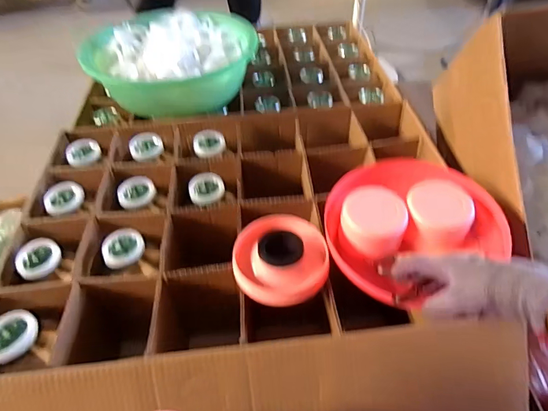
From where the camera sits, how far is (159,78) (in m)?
0.724

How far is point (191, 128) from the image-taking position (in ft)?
2.512

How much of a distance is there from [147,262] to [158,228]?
0.202 feet

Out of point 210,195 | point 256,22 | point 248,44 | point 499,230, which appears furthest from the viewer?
point 256,22

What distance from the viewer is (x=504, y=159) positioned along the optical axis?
0.562 meters

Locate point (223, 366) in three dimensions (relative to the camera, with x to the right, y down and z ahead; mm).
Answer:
(-58, 185, 446)

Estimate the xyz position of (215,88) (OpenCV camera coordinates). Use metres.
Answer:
(-0.114, -0.229, 0.759)

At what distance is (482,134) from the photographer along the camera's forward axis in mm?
611

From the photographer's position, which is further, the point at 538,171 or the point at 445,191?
the point at 538,171

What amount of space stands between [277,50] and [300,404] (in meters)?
0.877

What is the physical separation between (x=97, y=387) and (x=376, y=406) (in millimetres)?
327

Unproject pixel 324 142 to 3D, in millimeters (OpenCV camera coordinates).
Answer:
(107, -133, 816)

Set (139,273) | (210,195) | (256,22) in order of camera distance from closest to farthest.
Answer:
1. (139,273)
2. (210,195)
3. (256,22)

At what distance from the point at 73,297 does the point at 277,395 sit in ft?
0.942

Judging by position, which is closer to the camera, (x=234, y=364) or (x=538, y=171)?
(x=234, y=364)

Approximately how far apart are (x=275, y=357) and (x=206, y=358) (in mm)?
80

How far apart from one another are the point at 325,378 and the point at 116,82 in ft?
2.054

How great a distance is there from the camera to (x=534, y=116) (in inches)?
27.94

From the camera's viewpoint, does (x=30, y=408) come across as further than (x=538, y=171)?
No

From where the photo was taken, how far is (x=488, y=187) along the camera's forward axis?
592mm

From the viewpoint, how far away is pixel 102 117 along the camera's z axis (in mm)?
817

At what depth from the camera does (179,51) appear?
790 mm

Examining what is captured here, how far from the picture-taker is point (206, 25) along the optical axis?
2.856ft
